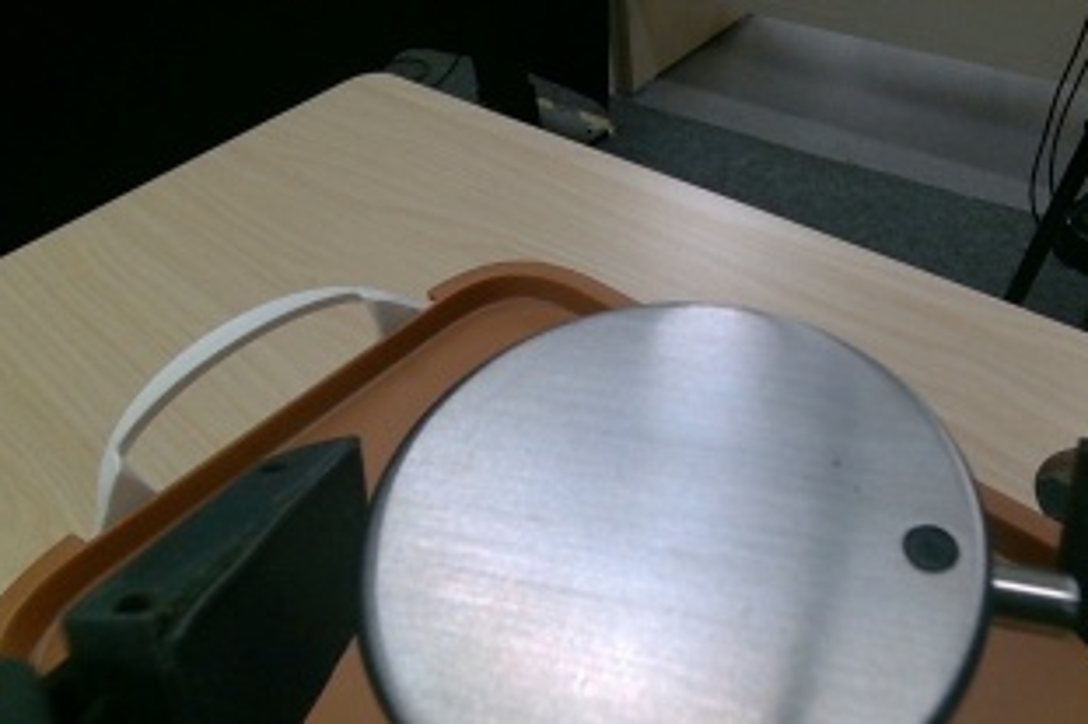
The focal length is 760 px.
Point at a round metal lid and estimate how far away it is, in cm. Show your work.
Pixel: (676, 554)
Endpoints: (369, 570), (988, 570)
Apparent span = 988 - 369 = 619 px
Actual span ≈ 4.7 cm
Distance from the camera = focal length · actual span / apparent span = 760 · 4.7 / 619 = 5.8 cm
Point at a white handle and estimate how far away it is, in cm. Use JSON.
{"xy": [127, 491], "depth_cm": 18.3}
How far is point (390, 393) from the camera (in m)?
0.217
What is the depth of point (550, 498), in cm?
6.3
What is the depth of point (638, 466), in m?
0.065
